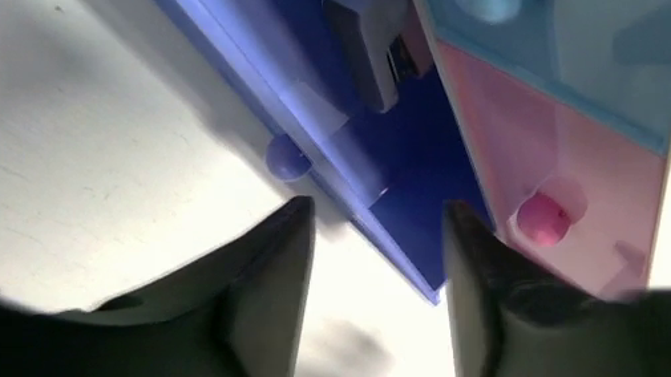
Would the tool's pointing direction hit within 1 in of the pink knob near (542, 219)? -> no
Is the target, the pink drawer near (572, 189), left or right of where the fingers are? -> right
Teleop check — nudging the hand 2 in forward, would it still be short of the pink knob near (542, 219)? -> no
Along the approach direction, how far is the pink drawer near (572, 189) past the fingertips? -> 15 mm
